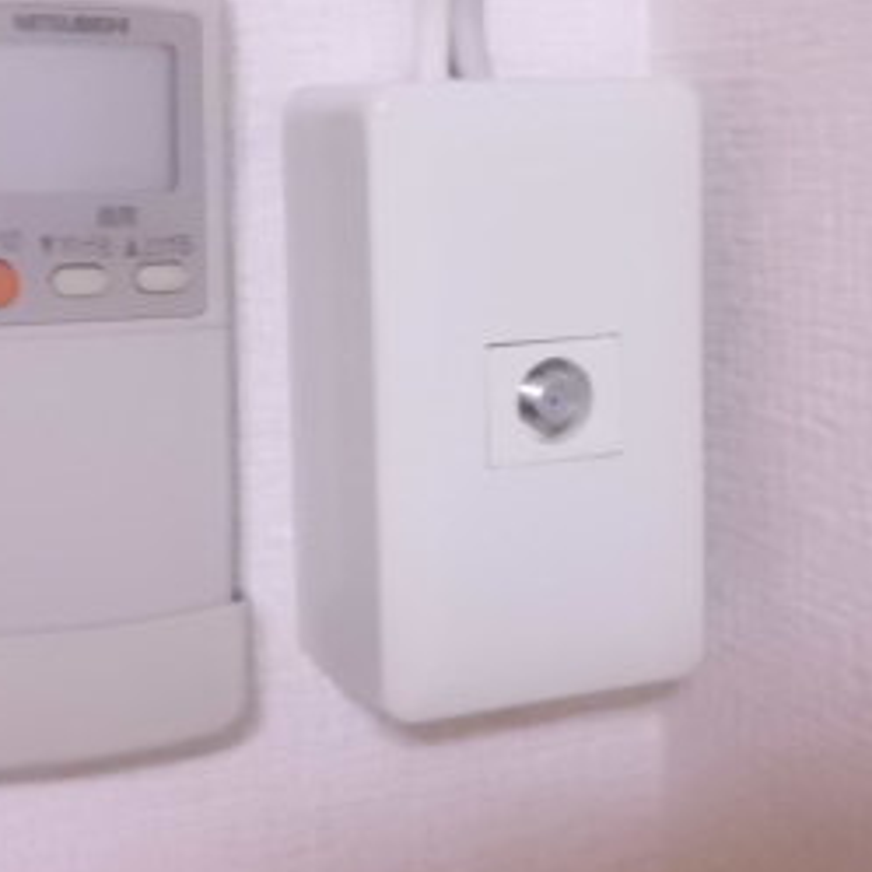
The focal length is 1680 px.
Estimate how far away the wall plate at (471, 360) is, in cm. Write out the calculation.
Edges: (492, 81), (500, 713)
Actual size ≈ 12.9 cm
Apparent size = √((500 - 492)² + (713 - 81)²) = 632 px
Depth = focal length · actual size / apparent size = 1680 · 12.9 / 632 = 34.3 cm
